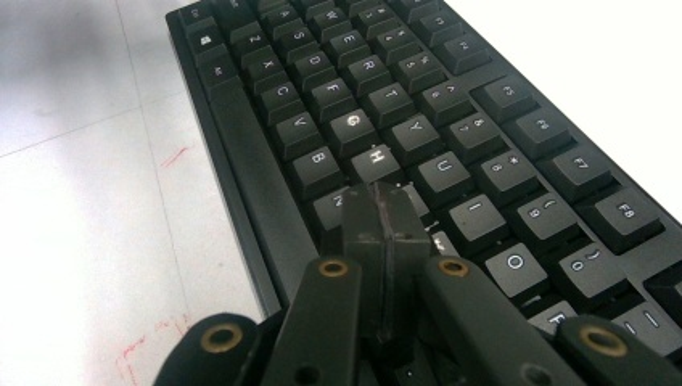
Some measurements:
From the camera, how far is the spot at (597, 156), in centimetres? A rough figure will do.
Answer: It's 12 cm away.
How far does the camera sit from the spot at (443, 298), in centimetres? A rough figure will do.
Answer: 6 cm.
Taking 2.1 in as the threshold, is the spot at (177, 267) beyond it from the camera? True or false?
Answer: True
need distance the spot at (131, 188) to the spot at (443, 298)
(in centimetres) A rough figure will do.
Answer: 14 cm
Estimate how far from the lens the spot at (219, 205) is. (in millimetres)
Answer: About 144 mm.
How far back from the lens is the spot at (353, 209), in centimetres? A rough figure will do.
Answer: It's roughly 8 cm from the lens.
